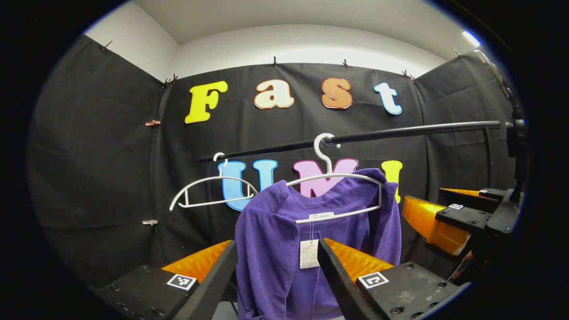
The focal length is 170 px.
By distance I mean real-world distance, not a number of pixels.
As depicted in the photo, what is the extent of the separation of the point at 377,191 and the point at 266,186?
0.620m

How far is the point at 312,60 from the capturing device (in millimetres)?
1127

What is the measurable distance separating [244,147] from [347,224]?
28.73 inches

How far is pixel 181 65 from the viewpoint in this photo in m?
1.173

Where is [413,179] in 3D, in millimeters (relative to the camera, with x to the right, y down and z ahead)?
(858, 137, 868)

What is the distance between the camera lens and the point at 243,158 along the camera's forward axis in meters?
0.897

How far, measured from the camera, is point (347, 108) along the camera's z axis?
0.945 m

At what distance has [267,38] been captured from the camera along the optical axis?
1.228 m

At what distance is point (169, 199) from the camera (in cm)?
83.9

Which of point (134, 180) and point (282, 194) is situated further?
point (134, 180)

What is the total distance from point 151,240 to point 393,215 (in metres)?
1.221

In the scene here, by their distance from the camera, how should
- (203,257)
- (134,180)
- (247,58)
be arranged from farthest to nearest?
(247,58) > (134,180) > (203,257)

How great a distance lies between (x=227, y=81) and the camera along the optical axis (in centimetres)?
99.8

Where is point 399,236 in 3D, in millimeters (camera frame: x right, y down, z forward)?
(280, 202, 293)

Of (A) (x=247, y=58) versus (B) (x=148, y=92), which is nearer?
(B) (x=148, y=92)

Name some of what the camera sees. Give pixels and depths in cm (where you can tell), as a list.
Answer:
- purple cardigan [271,242]: 27.9 cm
- white hanger [330,175]

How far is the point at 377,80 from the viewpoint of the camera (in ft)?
3.180

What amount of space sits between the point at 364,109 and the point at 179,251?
1.573 m
